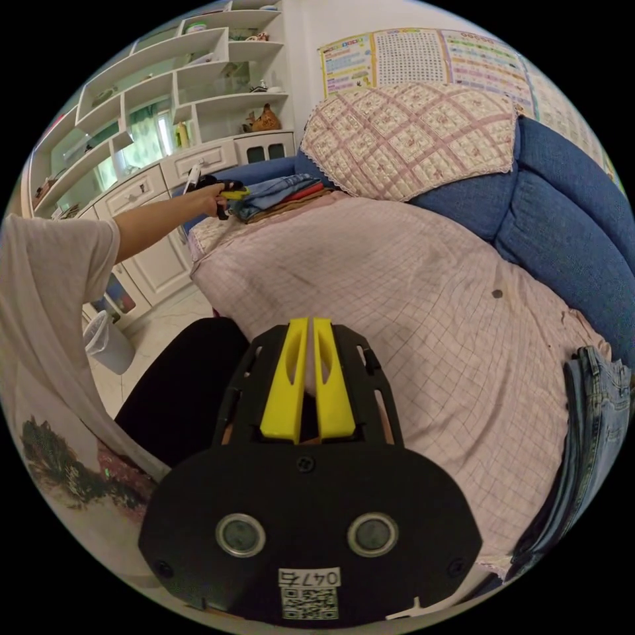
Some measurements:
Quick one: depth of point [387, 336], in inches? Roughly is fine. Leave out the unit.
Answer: 13
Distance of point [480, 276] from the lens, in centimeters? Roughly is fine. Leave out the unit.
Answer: 42
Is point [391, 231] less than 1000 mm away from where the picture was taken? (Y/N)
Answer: Y
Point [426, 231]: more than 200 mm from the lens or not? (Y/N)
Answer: Y
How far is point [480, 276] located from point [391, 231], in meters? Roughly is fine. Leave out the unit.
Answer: 0.33
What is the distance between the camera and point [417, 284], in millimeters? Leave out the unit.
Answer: 400
